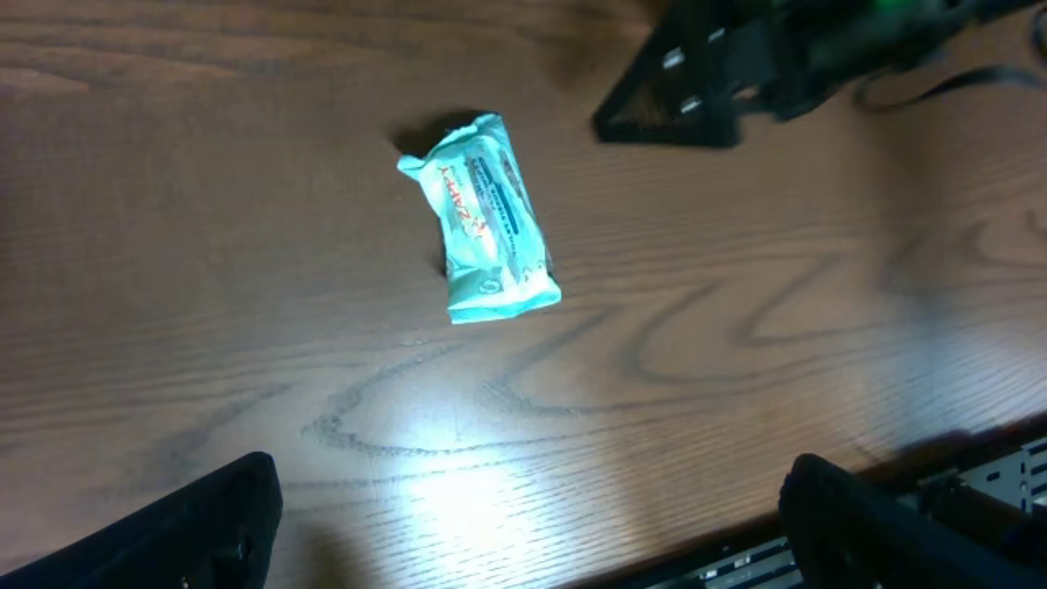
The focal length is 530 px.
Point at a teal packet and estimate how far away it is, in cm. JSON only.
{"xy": [467, 174], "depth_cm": 30.0}
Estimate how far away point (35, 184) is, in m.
0.28
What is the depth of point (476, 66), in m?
0.34
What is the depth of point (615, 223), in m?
0.37
